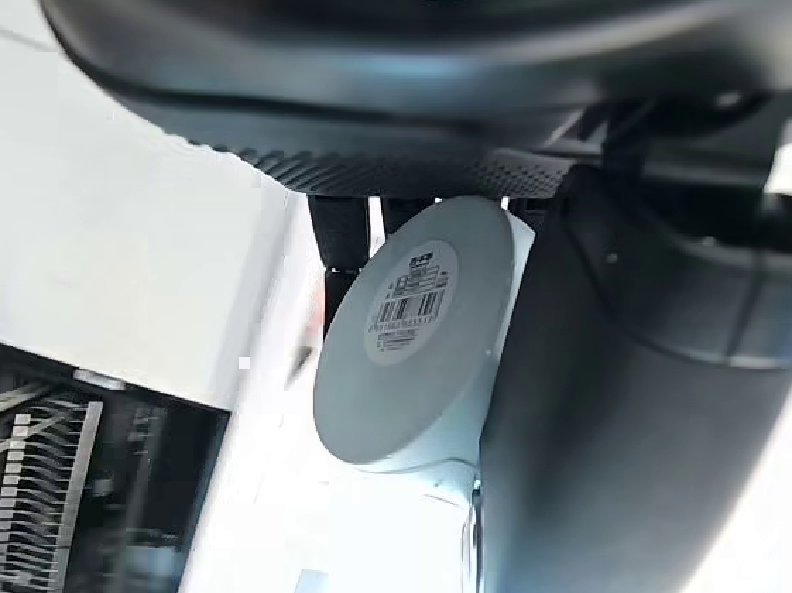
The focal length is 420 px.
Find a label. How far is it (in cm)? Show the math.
Location: (411, 304)
Edges: (381, 365), (442, 241)
Size in the image = √((442 - 381)² + (365 - 241)²) = 138 px
Real size ≈ 3.3 cm
Distance = focal length · real size / size in the image = 420 · 3.3 / 138 = 10.0 cm
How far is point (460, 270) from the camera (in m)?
0.090
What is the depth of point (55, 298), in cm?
61.5
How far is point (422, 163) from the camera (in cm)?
9.1
